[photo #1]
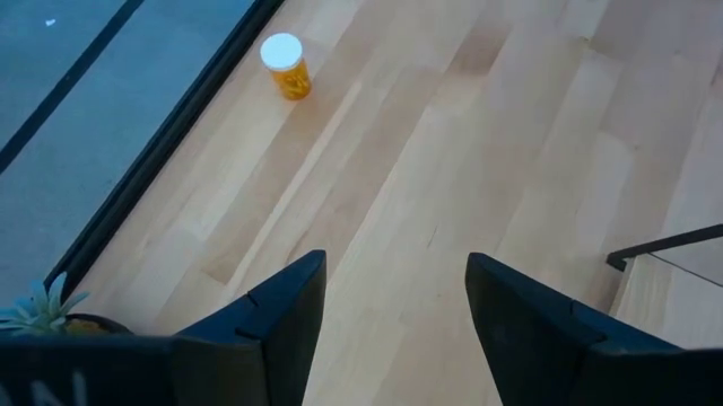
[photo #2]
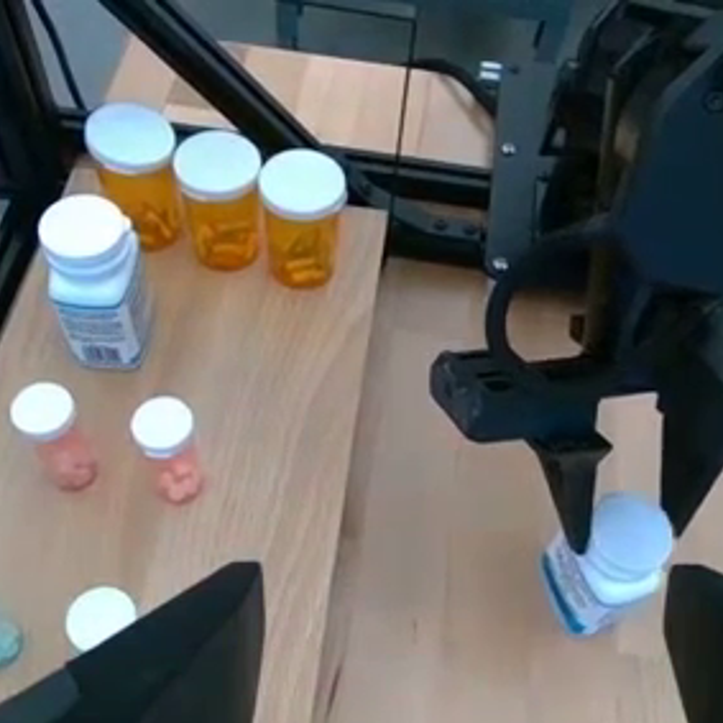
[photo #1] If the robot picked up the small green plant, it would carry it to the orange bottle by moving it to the right in the frame.
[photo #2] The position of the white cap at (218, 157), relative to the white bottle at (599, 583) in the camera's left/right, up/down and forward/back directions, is 0.186 metres left, 0.215 metres up and 0.052 metres forward.
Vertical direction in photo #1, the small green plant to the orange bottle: up.
